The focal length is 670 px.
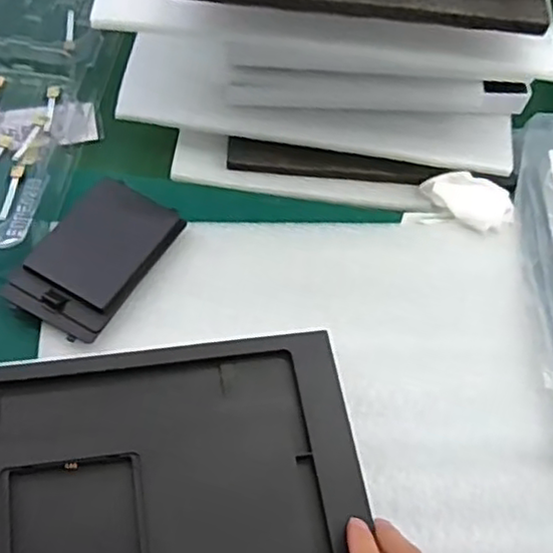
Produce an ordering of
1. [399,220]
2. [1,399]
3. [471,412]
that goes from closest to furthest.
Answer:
[1,399] → [471,412] → [399,220]

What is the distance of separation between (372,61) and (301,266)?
0.172 m

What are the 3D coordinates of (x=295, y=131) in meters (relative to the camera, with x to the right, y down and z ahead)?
(0.014, -0.117, 0.592)

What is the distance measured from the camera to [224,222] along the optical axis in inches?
21.21

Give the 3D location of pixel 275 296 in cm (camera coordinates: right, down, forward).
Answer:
(-0.2, 1.7, 51.9)

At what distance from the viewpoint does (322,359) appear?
0.449m

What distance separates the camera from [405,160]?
59.5 cm

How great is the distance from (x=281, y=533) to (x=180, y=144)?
14.00 inches

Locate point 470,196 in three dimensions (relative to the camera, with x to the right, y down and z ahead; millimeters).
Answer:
(154, -60, 569)

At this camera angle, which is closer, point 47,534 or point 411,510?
point 47,534

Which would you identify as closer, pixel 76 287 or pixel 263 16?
pixel 76 287

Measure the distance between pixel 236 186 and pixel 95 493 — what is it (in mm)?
294

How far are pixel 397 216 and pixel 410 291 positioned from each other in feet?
0.246

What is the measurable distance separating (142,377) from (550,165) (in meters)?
0.370

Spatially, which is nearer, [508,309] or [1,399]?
[1,399]

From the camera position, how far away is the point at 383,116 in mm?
594

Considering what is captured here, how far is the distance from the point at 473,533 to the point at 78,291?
1.036 feet

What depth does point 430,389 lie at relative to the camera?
478mm

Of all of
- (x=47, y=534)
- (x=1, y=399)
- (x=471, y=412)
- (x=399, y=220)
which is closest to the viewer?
(x=47, y=534)

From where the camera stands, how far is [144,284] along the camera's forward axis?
0.495 meters

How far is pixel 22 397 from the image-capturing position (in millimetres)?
412

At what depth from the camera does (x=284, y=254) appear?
0.537 m

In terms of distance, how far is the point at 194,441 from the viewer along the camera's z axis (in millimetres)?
404
